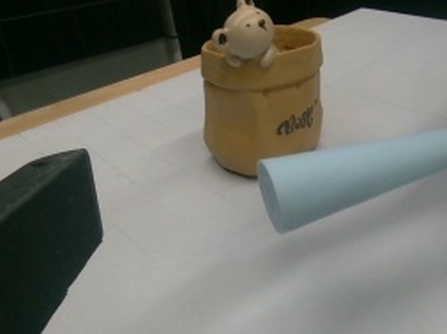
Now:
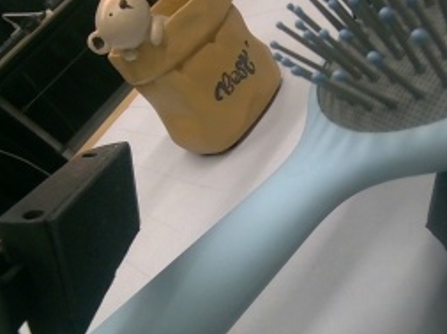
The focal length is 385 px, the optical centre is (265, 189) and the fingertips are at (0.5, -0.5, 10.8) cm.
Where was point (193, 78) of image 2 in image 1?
[270, 107]
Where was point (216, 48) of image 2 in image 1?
[297, 93]
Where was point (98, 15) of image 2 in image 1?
[231, 18]
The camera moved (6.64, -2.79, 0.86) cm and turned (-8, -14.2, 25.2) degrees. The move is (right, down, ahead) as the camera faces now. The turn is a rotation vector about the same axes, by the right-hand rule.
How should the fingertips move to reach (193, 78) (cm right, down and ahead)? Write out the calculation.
Match in image 1: (270, 107)
Lens distortion: small
Corrected for the turn = (270, 107) rotated by (8, 14.2, -25.2) degrees = (316, 32)
Disparity in x = 316 - 193 = 123 px
Pixels from centre = 316 - 265 = 51 px
Depth = (focal length × move right - pixels from centre × move ahead) / disparity = (385 × 6.64 - 51 × 0.86) / 123 = (2556.4 - 43.86) / 123 = 2512.54 / 123 = 20.4 cm
Right of the camera = (x - centre x) × depth / focal length = (193 - 265) × 20.4 / 385 = -3.8 cm
Down from the camera = (y - centre y) × depth / focal length = (78 - 189) × 20.4 / 385 = -5.9 cm
From the fingertips = (right, down, depth) - fingertips = (-3.8, -5.9, 20.4) - (0.5, -0.5, 10.8) = (-4.3, -5.4, 9.6) cm
Would closing now pinch that exact spot? no
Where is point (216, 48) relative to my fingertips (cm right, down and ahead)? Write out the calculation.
Match in image 1: (297, 93)
Lens distortion: small
Corrected for the turn = (297, 93) rotated by (8, 14.2, -25.2) degrees = (336, 3)
Disparity in x = 336 - 216 = 120 px
Pixels from centre = 336 - 265 = 71 px
Depth = (focal length × move right - pixels from centre × move ahead) / disparity = (385 × 6.64 - 71 × 0.86) / 120 = (2556.4 - 61.06) / 120 = 2495.34 / 120 = 20.8 cm
Right of the camera = (x - centre x) × depth / focal length = (216 - 265) × 20.8 / 385 = -2.6 cm
Down from the camera = (y - centre y) × depth / focal length = (48 - 189) × 20.8 / 385 = -7.6 cm
From the fingertips = (right, down, depth) - fingertips = (-2.6, -7.6, 20.8) - (0.5, -0.5, 10.8) = (-3.1, -7.1, 10.0) cm
Would closing now pinch that exact spot? no
